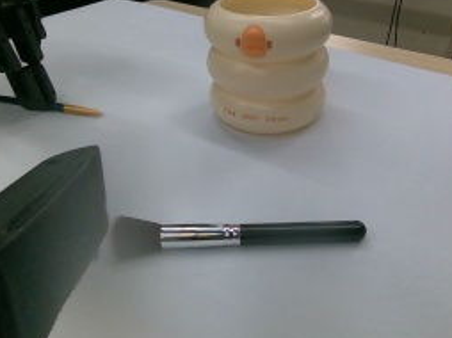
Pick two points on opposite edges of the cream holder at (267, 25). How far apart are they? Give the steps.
Real span ≈ 9.5 cm
Opposite edges: (205, 25), (330, 25)
Apparent span = 330 - 205 = 125 px
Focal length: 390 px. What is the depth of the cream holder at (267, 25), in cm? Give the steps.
Distance from the camera = focal length · real span / apparent span = 390 · 9.5 / 125 = 29.6 cm
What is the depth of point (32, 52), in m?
0.356
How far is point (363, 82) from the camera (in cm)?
40.6
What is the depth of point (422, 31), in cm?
145.8
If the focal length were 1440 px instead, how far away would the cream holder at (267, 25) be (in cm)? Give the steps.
Distance from the camera = focal length · real span / apparent span = 1440 · 9.5 / 125 = 109.4 cm
